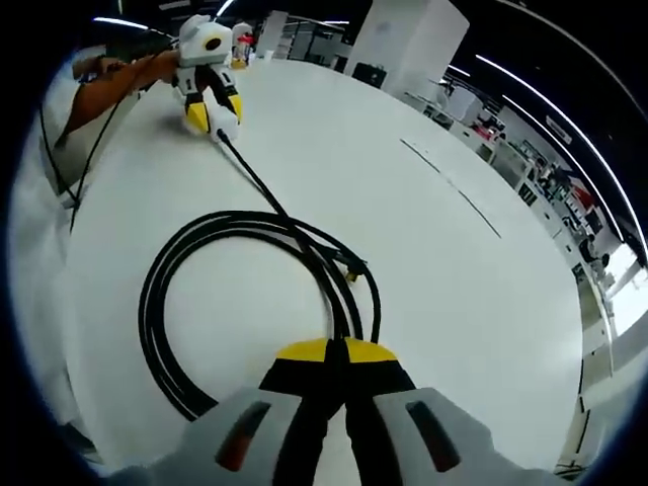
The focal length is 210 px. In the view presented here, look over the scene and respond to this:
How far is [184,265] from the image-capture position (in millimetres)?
126

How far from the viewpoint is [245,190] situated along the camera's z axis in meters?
0.188

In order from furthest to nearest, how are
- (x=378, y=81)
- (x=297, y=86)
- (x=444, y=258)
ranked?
(x=378, y=81) → (x=297, y=86) → (x=444, y=258)

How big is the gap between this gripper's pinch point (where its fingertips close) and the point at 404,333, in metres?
0.047

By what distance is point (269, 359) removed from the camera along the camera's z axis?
0.111 meters

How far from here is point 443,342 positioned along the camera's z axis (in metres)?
0.152

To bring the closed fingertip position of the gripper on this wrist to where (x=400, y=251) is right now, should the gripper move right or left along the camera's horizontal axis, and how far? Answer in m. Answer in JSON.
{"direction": "right", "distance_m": 0.050}

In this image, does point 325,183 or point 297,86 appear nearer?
point 325,183

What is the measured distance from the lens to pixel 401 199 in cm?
25.9

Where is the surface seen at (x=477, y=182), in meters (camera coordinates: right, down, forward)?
(0.368, -0.168, 0.453)

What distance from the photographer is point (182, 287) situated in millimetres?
117

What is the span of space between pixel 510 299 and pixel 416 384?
0.680ft

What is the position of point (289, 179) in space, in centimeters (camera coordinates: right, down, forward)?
(-5.0, -7.2, 21.7)

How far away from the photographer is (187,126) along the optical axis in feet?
0.785

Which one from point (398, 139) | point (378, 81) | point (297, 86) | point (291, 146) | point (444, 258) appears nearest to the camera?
point (444, 258)

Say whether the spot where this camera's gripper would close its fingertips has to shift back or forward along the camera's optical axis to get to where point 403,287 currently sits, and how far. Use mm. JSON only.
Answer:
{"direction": "forward", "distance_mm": 48}

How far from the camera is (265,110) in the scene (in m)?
0.329

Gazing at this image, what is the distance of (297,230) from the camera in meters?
0.169

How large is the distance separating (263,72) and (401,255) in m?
0.940

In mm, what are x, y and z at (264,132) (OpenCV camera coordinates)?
(-107, -171, 273)

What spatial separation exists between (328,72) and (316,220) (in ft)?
4.591

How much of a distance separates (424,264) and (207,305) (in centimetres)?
19.2

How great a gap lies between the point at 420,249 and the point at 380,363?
15.6 centimetres

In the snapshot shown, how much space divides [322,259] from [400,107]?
93.3 centimetres

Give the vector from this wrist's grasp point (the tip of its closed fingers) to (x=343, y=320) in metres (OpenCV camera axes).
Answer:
(-0.006, -0.006, 0.011)

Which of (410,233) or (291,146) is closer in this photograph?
(410,233)

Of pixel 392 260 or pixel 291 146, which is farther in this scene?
pixel 291 146
